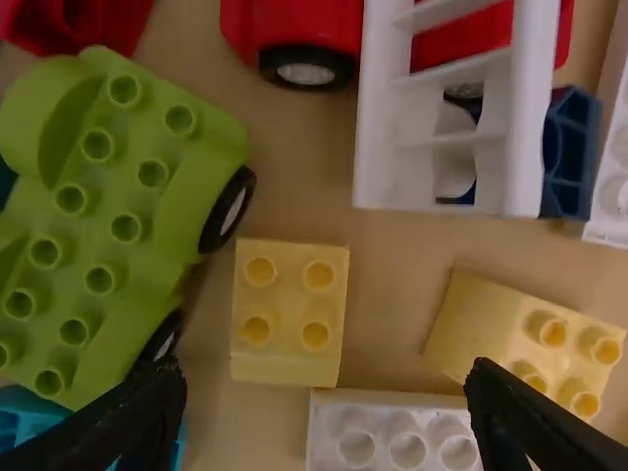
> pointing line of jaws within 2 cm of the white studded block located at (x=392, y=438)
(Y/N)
N.
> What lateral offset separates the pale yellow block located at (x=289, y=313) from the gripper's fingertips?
Left 1.0 cm.
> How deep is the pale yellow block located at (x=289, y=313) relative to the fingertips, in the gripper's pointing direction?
1.8 cm.
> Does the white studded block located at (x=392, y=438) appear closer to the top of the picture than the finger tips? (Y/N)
N.
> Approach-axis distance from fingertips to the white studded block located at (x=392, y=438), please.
0.9 cm.
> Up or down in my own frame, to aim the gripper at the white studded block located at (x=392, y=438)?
Down.
